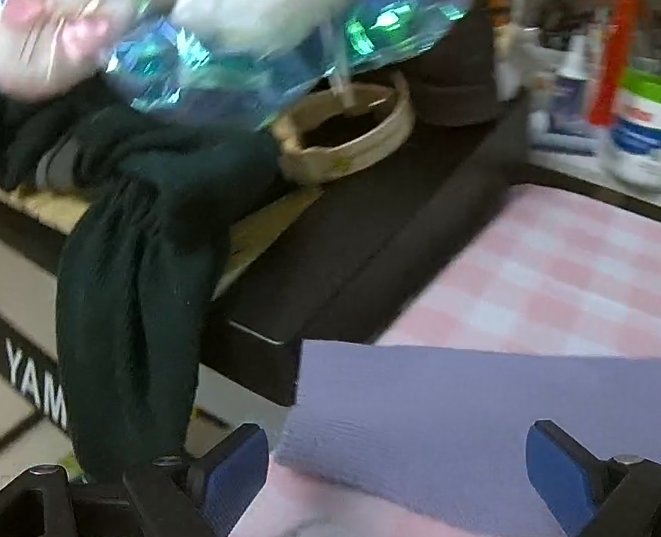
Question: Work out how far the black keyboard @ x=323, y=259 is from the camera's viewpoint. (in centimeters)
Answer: 26.6

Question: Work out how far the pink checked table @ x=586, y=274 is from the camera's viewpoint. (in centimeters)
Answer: 31.5

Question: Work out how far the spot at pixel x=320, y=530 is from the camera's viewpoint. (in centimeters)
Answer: 16.1

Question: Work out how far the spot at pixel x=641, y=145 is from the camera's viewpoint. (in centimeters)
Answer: 44.1

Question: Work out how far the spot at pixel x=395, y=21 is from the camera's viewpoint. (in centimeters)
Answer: 28.3

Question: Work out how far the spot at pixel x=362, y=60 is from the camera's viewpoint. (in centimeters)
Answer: 28.9

